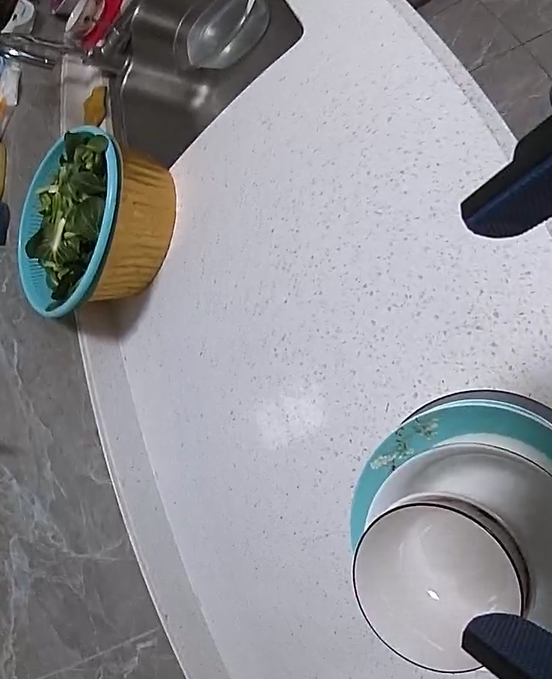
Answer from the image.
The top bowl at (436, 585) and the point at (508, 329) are 181 millimeters apart.
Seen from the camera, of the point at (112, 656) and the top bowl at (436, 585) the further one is the point at (112, 656).
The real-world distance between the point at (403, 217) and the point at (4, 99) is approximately 838 millimeters.
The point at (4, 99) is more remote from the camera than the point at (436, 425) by 434 millimeters.
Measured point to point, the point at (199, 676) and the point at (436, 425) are 470 millimeters apart.
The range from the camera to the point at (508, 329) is 292 millimeters.
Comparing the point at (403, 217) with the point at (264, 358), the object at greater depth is the point at (264, 358).
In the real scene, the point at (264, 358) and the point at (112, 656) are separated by 397 millimeters, point to point.
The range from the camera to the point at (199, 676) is 470 millimeters.
